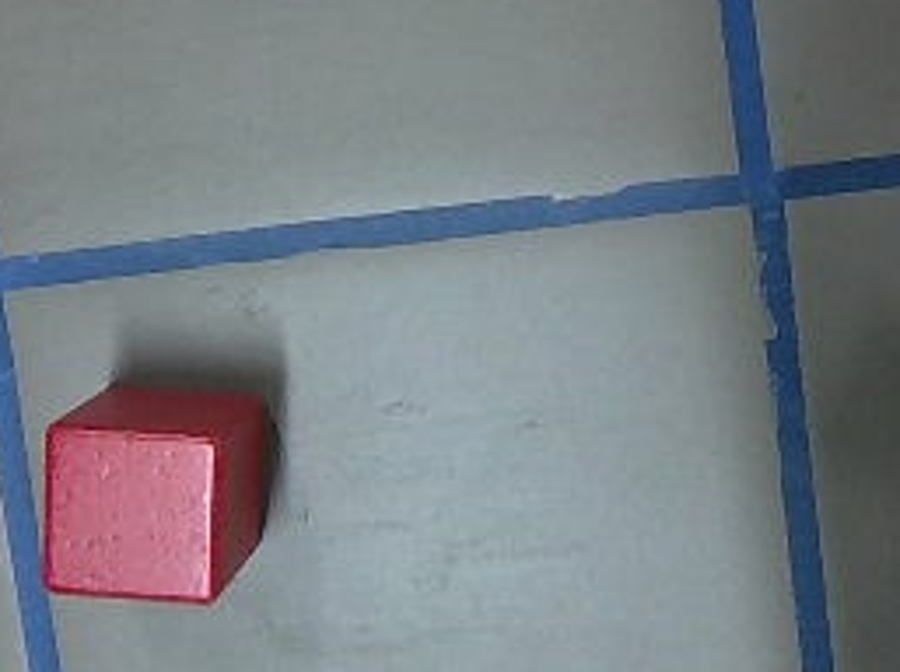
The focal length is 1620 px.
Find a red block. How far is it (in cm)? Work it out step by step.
Pixel: (159, 470)
Endpoints: (47, 486), (264, 501)
Size in the image = √((264 − 47)² + (501 − 486)²) = 218 px
Physical size ≈ 6.4 cm
Distance = focal length × physical size / size in the image = 1620 × 6.4 / 218 = 47.6 cm
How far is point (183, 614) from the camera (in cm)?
51.5
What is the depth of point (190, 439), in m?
0.454
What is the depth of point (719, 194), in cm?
48.7
